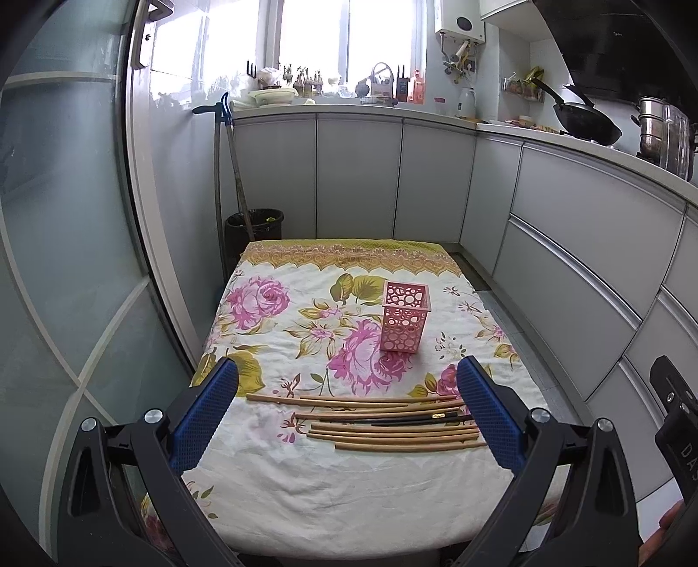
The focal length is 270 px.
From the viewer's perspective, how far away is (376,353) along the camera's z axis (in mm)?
459

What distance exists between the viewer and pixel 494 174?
1.041 meters

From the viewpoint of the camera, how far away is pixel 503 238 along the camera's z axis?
1033 mm

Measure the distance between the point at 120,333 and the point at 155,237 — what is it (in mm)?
191

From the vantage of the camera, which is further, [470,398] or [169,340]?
[169,340]

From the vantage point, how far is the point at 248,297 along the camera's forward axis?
566 mm

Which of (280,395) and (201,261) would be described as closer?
(280,395)

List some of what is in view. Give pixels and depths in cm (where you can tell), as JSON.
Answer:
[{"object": "glass door", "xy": [64, 262]}, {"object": "black bin", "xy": [268, 230], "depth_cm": 102.4}, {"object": "floral-cloth table", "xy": [331, 488], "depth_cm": 25.3}, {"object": "pink perforated utensil holder", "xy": [403, 322], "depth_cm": 42.5}]

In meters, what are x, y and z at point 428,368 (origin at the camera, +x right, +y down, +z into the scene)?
(0.134, 0.141, 0.428)

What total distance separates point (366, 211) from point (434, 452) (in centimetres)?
118.9

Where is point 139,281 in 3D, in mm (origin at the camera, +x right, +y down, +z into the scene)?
(-377, -6, 377)

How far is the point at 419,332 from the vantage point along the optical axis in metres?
0.431

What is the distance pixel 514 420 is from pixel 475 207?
4.591 feet

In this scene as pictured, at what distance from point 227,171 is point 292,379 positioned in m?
1.049

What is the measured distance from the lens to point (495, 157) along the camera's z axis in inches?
39.53

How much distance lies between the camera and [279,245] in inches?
30.65

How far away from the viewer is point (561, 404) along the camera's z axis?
2.074 ft

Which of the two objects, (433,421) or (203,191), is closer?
(433,421)
